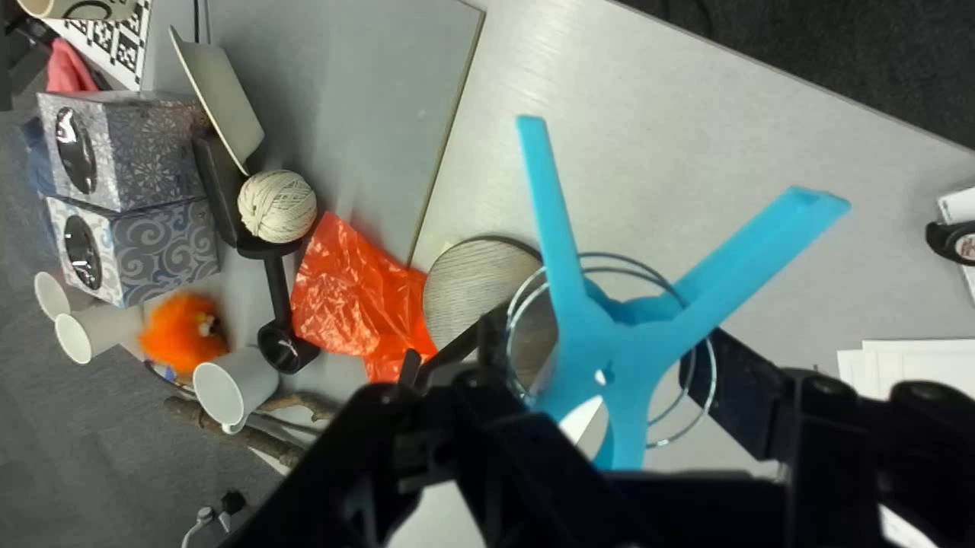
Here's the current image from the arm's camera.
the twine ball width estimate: 7.9 cm.
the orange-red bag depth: 63.0 cm.
